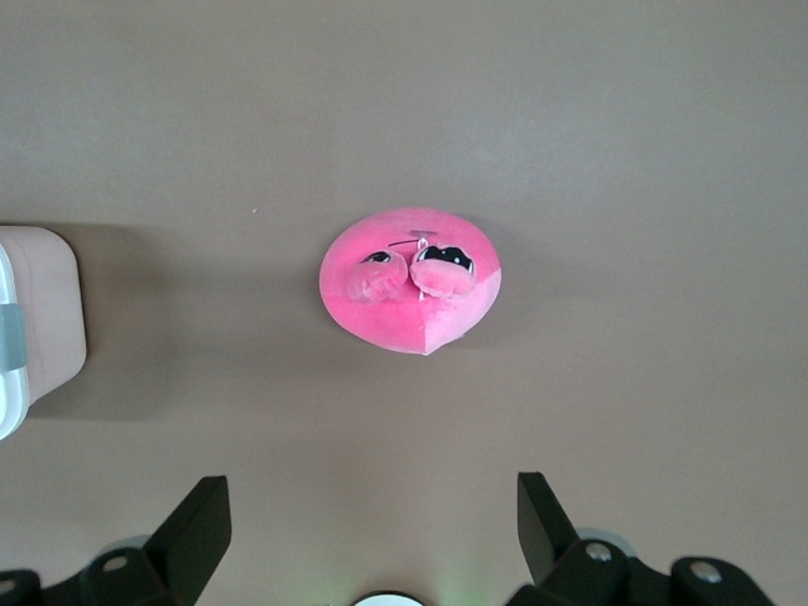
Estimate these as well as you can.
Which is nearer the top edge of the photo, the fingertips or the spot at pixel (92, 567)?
the fingertips
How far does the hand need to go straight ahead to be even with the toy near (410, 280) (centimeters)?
28.0
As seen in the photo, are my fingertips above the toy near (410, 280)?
no
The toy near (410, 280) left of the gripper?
no
